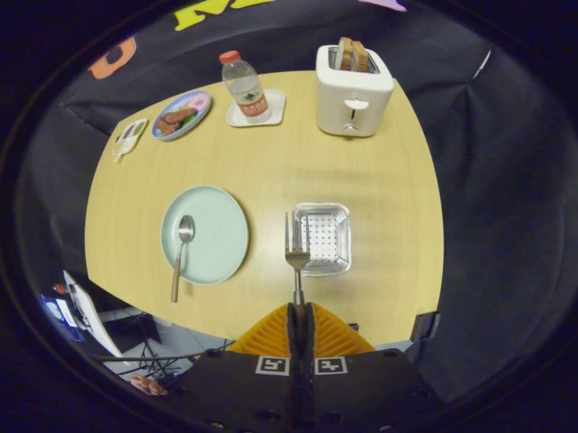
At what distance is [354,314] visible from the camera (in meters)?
0.29

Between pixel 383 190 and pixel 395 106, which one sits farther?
pixel 395 106

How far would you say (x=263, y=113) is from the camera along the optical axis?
36.0 centimetres

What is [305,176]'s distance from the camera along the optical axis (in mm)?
358

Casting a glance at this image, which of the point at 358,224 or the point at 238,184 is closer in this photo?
the point at 358,224

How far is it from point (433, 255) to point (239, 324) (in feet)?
1.35

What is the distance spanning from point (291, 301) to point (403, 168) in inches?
14.52

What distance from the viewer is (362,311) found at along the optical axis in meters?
0.29

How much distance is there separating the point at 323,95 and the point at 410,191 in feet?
0.85

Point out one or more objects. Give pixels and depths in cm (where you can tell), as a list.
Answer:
- white toaster (352,93): 21.7 cm
- spoon (186,230): 35.0 cm
- wire cutlery holder (335,237)
- pale green plate (214,234): 35.2 cm
- metal fork (295,252)
- water bottle (244,89)

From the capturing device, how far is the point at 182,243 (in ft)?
1.15

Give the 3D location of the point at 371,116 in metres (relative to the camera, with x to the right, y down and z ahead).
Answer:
(0.134, -0.197, 0.264)

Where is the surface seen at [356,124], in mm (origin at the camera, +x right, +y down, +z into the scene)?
(117, -191, 296)

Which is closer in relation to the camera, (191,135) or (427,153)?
(427,153)

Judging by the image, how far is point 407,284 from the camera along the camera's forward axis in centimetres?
29.0

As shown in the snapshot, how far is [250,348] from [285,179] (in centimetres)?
32.7

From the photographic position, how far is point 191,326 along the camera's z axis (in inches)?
12.80

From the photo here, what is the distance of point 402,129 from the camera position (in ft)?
1.14
